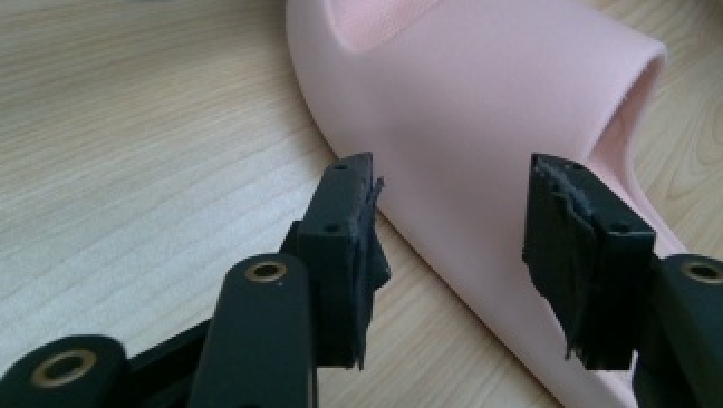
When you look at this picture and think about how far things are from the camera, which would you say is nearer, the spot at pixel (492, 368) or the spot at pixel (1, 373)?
The spot at pixel (1, 373)

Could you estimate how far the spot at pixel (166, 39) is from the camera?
18.6cm

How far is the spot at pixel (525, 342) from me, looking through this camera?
16.9cm

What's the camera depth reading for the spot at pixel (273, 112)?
18.9cm

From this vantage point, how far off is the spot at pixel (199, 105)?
18.0cm

